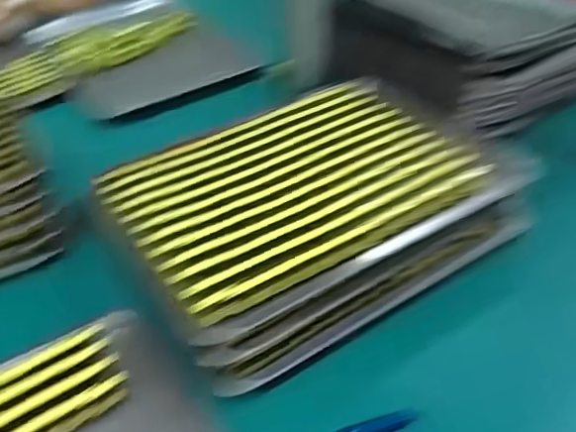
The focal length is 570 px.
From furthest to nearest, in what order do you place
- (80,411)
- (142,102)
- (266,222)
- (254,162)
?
(142,102) > (254,162) > (266,222) > (80,411)

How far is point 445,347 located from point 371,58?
36.6cm

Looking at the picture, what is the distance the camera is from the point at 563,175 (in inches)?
29.74

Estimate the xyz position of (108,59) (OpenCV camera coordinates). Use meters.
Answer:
(-0.286, -0.248, 0.901)

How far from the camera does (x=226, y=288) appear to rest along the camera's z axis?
1.505 feet

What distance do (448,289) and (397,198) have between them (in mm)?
165

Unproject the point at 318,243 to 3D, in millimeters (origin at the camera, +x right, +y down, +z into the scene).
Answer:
(26, 24, 494)

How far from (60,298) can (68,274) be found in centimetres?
2.6

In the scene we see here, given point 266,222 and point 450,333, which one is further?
point 450,333

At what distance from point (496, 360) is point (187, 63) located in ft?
2.035

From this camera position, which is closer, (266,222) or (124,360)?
(124,360)

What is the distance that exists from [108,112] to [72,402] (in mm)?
521

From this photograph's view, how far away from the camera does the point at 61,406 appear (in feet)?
1.470

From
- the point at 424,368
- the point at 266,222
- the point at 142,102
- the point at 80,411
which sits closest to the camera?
the point at 80,411

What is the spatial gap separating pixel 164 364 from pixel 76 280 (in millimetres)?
197

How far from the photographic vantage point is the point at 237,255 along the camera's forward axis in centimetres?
48.7

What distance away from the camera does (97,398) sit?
45.3 cm

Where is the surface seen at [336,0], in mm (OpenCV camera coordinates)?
(62, -273, 719)

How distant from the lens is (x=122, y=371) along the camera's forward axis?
1.522 feet

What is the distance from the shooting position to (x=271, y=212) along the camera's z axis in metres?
0.533

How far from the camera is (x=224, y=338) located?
449mm

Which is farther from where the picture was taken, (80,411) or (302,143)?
(302,143)

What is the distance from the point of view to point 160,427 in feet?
1.464
